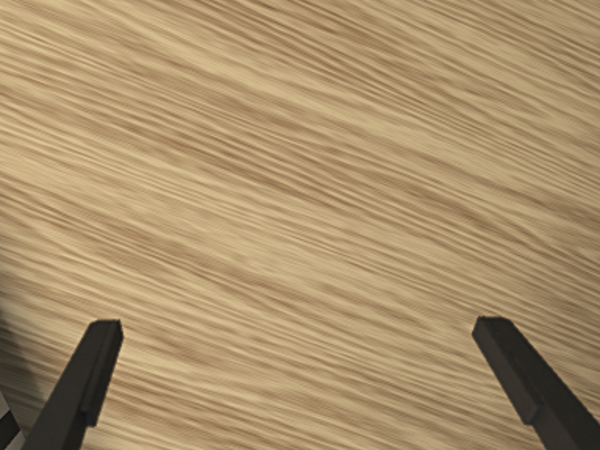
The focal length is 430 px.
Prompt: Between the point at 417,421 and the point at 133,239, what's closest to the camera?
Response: The point at 133,239

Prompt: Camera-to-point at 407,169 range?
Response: Around 0.209 meters

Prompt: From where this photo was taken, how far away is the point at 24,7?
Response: Around 0.171 meters

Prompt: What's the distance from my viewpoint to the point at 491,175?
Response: Around 0.218 meters

